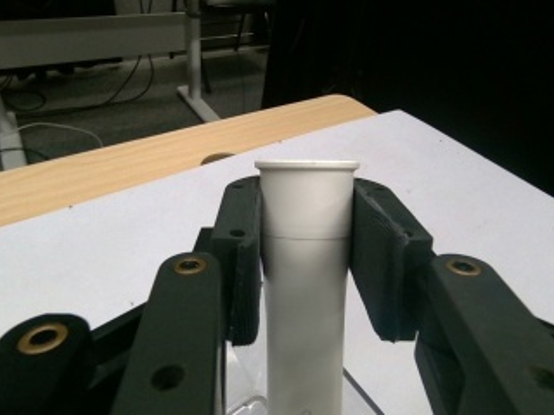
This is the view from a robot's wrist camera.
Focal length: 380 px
Input: does the white tube at pixel [305, 286] sit further than 0.04 m away from the lens
Format: JSON
Output: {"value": true}
Input: does the spot at pixel [352, 251] sit further than 0.2 m away from the lens
Format: JSON
Output: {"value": false}
Input: does the spot at pixel [219, 113] sit further than 4 m away from the lens
Format: JSON
Output: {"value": false}
Input: does the spot at pixel [497, 177] sit further than 0.16 m away from the lens
Format: JSON
Output: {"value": true}
Input: does the spot at pixel [63, 199] sit further than 0.8 m away from the lens
Format: JSON
Output: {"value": false}
